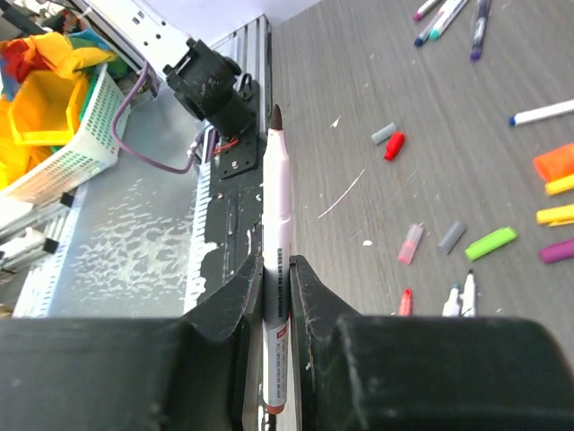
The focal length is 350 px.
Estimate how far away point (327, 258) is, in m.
0.391
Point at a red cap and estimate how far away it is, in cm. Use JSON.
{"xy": [397, 139], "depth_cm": 39.9}
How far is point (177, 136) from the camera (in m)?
0.682
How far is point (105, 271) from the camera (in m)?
0.591
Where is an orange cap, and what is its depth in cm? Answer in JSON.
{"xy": [552, 165], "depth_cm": 30.4}
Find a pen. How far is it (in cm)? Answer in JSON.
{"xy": [275, 219], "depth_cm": 11.8}
